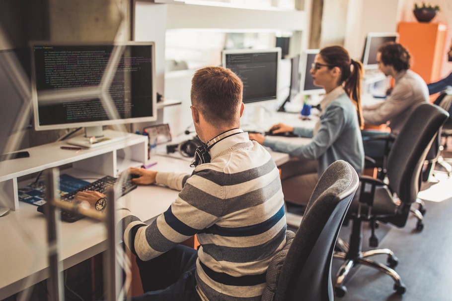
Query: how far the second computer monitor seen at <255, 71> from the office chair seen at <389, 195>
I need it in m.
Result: Roughly 1.12 m.
